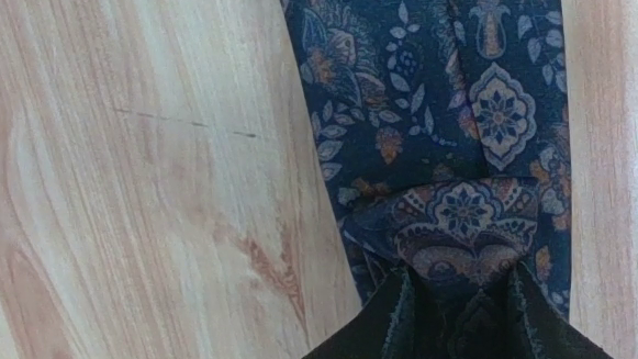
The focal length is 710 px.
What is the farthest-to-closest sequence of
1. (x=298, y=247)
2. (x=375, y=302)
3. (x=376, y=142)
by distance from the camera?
1. (x=298, y=247)
2. (x=376, y=142)
3. (x=375, y=302)

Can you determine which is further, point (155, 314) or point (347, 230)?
point (155, 314)

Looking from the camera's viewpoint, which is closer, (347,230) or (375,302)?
(375,302)

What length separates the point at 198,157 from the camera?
166 millimetres

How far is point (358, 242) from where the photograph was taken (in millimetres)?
145

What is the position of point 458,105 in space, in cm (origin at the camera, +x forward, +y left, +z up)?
(13.8, -2.7, 1.5)

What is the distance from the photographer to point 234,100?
16.0 centimetres

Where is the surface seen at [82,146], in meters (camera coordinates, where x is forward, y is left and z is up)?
(0.172, 0.051, 0.007)

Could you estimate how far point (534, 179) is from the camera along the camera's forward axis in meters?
0.141

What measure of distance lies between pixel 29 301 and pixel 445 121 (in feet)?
0.369

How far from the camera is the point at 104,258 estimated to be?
0.588 ft

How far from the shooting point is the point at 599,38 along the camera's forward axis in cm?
13.6

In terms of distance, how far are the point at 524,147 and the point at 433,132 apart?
0.062 ft

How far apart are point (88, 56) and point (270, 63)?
40 mm

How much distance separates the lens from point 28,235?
183mm

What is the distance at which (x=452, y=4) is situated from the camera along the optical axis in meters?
0.137

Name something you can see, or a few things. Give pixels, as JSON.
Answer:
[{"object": "tie", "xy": [429, 23]}]

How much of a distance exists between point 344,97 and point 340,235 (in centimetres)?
2.9
